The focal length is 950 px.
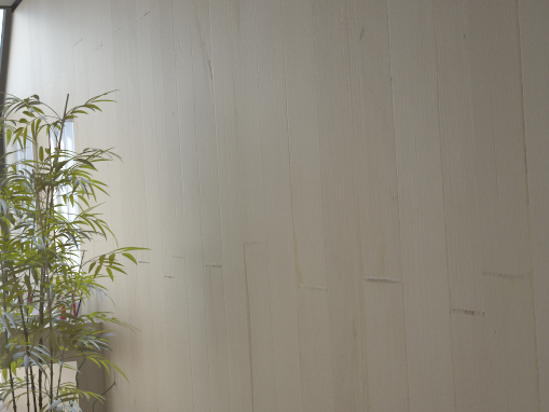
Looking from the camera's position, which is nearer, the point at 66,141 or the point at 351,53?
the point at 351,53

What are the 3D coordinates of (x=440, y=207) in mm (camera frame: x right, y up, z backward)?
(351, -3, -2025)

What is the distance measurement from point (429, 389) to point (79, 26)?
3.28 meters

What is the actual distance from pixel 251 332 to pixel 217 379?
0.37 metres

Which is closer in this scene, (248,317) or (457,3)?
(457,3)

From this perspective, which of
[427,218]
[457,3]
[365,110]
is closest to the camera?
[457,3]

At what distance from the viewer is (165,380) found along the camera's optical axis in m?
3.79

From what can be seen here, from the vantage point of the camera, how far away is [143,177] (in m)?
3.92

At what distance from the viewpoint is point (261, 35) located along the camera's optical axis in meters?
2.81

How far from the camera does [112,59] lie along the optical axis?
14.0 feet

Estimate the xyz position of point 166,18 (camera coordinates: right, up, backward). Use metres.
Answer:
(-0.40, 0.70, -3.57)

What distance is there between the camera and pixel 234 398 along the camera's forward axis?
313 centimetres

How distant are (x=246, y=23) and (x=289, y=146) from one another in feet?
1.54

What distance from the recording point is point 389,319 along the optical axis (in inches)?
87.8

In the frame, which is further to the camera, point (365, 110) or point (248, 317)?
point (248, 317)

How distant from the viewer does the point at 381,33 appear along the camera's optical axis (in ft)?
7.24

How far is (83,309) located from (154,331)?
1.22m

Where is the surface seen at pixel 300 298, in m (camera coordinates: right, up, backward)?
(0.07, -0.26, -2.65)

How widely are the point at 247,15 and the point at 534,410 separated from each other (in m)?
1.57

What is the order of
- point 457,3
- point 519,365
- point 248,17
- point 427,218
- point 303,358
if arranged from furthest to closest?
point 248,17 > point 303,358 > point 427,218 > point 457,3 > point 519,365

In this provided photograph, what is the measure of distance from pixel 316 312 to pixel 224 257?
66 cm

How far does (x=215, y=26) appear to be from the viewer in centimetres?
314

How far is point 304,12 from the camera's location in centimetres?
255
